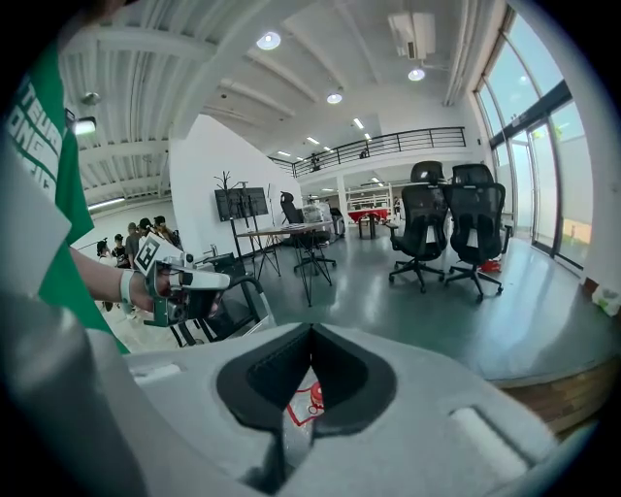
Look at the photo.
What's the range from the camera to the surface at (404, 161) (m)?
4.311 m
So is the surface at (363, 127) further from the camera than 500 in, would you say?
no
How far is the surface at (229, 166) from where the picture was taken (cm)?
286.3 cm
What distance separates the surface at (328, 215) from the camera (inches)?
145.3 in
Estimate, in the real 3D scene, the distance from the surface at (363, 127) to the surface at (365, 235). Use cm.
565.6 cm
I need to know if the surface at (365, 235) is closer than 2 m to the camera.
no
